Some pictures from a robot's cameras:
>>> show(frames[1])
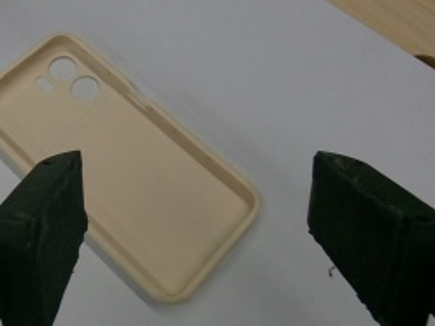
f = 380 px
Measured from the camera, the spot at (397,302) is 69 millimetres away.
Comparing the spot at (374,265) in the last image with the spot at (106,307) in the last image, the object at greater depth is the spot at (106,307) in the last image.
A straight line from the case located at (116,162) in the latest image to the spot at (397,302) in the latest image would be 173 millimetres long.
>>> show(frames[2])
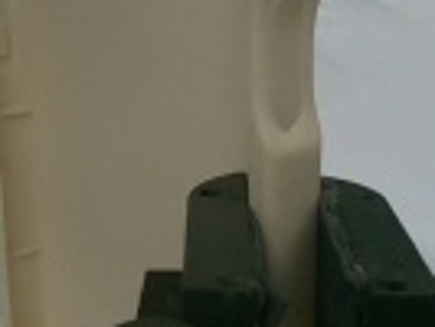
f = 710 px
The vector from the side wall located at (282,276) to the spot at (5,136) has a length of 70 millimetres.
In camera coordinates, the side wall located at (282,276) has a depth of 91 millimetres.
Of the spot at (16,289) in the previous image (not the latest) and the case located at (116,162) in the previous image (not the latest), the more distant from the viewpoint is the case located at (116,162) in the previous image (not the latest).
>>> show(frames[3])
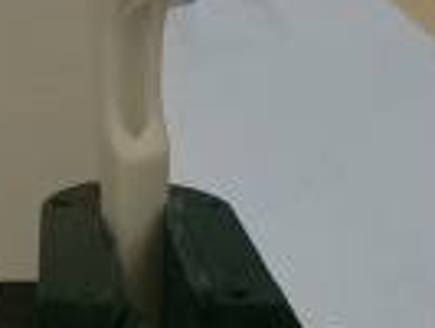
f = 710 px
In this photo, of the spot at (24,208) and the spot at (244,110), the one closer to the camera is the spot at (24,208).
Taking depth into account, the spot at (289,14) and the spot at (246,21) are 29 millimetres apart.
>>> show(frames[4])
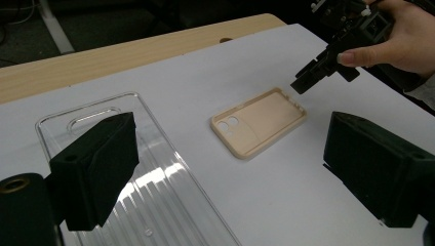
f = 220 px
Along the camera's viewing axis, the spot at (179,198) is 262 millimetres out.
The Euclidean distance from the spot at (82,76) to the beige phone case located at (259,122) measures 301 millimetres.
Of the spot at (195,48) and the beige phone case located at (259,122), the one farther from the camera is the spot at (195,48).
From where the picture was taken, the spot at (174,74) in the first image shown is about 244 millimetres away.
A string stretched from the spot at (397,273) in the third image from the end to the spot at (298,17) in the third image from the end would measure 30 millimetres.
